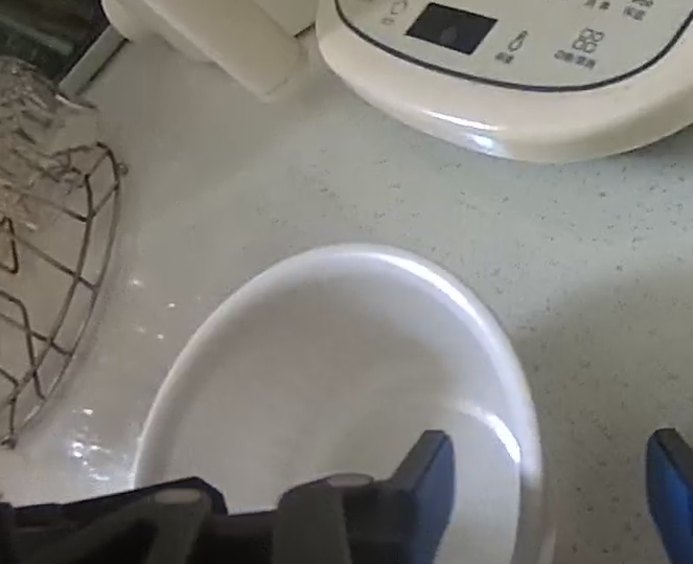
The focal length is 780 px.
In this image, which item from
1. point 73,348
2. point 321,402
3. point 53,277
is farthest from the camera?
point 53,277

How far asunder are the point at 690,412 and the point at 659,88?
7.5 cm

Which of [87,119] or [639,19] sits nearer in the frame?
[639,19]

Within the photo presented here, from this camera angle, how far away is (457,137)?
0.20 metres

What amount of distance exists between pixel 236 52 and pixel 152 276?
105 millimetres

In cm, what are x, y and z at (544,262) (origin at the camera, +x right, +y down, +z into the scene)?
(5.3, -0.5, 20.3)

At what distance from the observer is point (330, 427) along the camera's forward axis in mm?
211

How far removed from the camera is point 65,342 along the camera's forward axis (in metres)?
0.34

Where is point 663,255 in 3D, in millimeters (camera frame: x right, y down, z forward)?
(79, -7, 182)

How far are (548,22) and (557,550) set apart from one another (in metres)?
0.13

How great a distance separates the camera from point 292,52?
0.27m

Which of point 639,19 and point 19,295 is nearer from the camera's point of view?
point 639,19

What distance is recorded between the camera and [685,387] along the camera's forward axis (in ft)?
0.54

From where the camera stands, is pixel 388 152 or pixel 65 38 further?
pixel 65 38

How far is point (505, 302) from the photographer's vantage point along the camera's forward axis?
0.21m

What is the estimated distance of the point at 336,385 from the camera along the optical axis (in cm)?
20.8

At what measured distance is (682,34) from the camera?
0.533 ft

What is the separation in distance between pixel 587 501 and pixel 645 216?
75mm

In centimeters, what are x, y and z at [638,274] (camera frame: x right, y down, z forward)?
(7.3, -0.2, 18.4)

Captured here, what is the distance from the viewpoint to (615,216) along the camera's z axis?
0.641 feet

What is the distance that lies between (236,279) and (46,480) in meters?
0.13

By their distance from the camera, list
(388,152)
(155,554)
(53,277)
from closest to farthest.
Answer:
(155,554), (388,152), (53,277)

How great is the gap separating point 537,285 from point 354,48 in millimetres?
97
